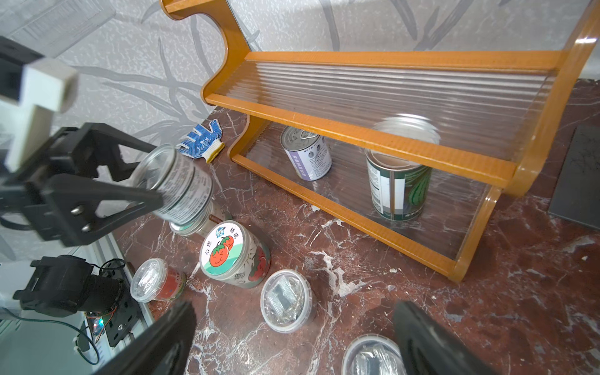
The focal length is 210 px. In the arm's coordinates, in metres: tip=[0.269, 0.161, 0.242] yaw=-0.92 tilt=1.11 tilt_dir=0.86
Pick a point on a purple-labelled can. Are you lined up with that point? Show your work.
Purple-labelled can: pixel (305, 146)
Spot straight below the gripper: (361, 333)
Error right in the picture ≈ -0.038 m
Error up in the picture ≈ 0.239 m
Picture right, in the arm's axes = (cos(yaw), sin(yaw)) = (cos(-0.92), sin(-0.92)) = (0.606, -0.796)
Picture up, in the arm's axes = (-sin(yaw), cos(yaw)) = (0.796, 0.606)
Move = error right · picture right + error up · picture up = -0.038 · (0.606, -0.796) + 0.239 · (0.796, 0.606) = (0.167, 0.175) m
Target = tip + move = (0.269, 0.161) + (0.167, 0.175) = (0.436, 0.336) m
Length of the move = √(0.167² + 0.175²) = 0.242 m
Lined up (within 0.02 m)? 0.242 ≥ 0.02, so no
